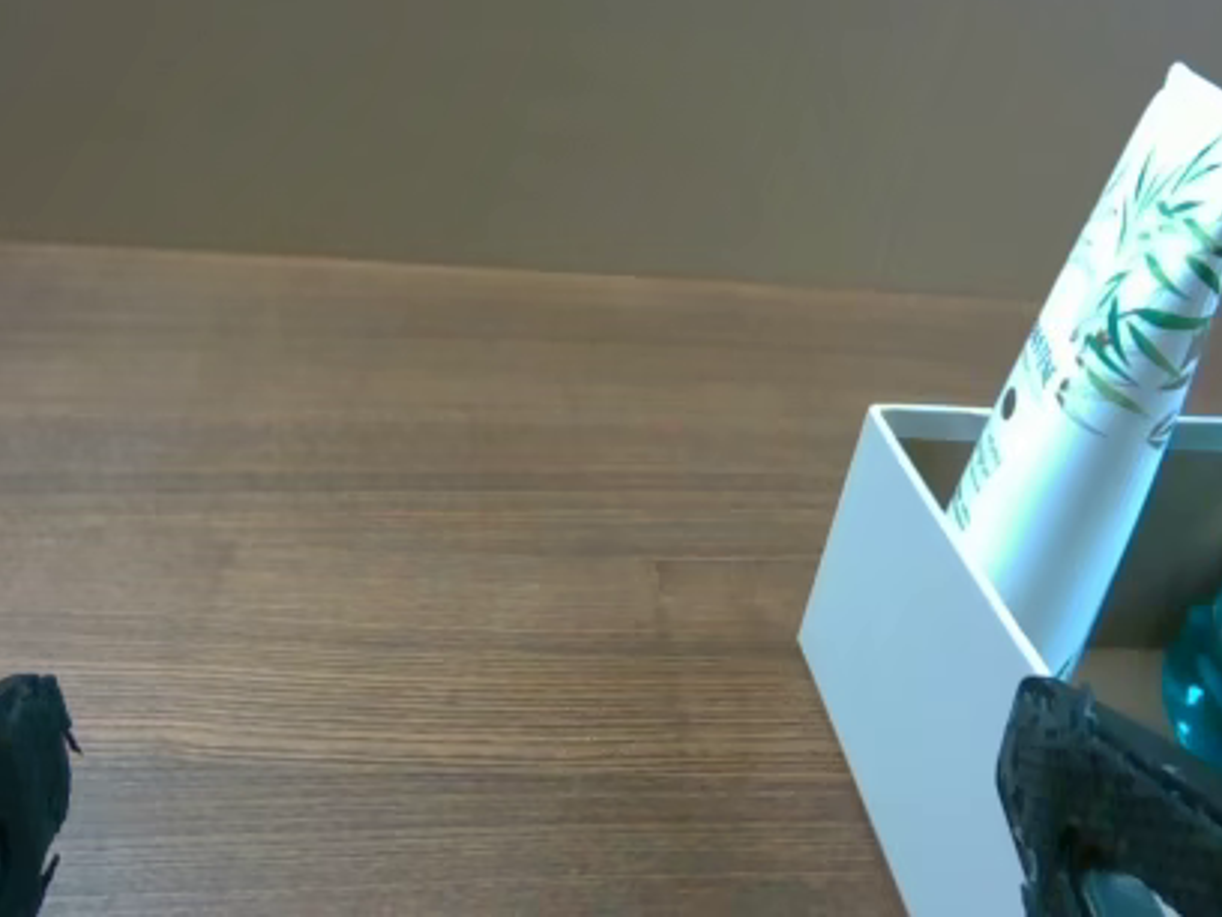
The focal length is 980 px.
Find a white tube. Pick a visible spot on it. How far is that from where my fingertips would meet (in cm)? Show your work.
Where the fingertips would meet: pixel (532, 724), depth ~ 9.5 cm
White tube: pixel (1067, 454), depth ~ 22.9 cm
Forward = object depth - fingertip depth = 22.9 - 9.5 = 13.4 cm
Right of the fingertips ~ 12.6 cm
Down from the fingertips ~ -1.6 cm
Distance = sqrt(forward**2 + right**2 + down**2) = sqrt(13.4**2 + 12.6**2 + (-1.6)**2) = 18.5 cm
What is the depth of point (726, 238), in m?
0.622
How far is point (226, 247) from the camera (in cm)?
60.7
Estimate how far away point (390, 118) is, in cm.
57.1
